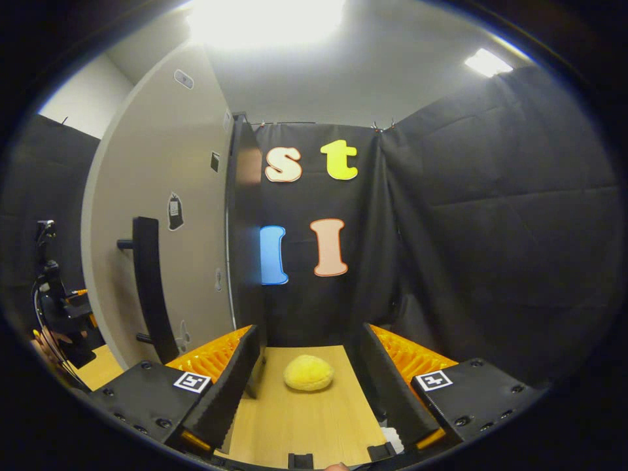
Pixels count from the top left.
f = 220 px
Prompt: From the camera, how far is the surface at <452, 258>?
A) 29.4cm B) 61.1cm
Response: B

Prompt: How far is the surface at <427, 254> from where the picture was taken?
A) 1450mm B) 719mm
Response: B

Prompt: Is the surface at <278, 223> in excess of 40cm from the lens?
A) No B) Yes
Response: B

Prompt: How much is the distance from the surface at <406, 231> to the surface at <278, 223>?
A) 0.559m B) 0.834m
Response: A

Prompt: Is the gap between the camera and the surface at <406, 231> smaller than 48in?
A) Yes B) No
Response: A

